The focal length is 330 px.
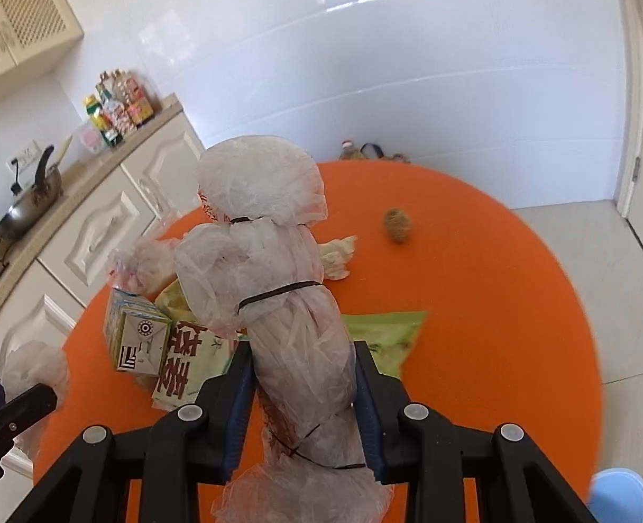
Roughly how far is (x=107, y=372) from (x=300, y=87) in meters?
1.020

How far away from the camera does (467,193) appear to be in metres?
0.282

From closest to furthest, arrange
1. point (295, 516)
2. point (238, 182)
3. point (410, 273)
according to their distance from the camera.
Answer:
point (295, 516) → point (238, 182) → point (410, 273)

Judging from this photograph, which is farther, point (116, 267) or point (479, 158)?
point (479, 158)

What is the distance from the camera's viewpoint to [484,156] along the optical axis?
3.424 feet

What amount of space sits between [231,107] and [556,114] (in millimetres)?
1187

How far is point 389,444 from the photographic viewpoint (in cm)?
6.9

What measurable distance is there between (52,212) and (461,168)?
1.360 m

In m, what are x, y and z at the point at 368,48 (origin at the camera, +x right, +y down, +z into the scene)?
(0.159, -0.663, 0.858)

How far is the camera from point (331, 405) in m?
0.100

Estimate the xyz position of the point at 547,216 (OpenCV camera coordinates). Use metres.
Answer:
(0.920, -0.185, 1.081)

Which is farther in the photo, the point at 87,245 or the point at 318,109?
the point at 318,109

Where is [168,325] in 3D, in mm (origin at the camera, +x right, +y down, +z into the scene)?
(-115, 49, 224)

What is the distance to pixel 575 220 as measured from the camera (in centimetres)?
101.1

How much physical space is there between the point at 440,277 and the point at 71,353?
44.3 centimetres

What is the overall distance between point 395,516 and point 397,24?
1089 mm

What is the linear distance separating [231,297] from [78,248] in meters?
0.848

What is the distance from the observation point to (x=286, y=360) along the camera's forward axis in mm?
102

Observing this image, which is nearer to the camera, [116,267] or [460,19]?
[116,267]

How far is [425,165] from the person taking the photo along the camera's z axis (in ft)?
3.689

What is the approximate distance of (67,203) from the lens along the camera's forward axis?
663 millimetres

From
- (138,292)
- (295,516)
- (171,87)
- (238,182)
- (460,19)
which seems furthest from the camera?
(171,87)

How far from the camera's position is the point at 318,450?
0.094 metres
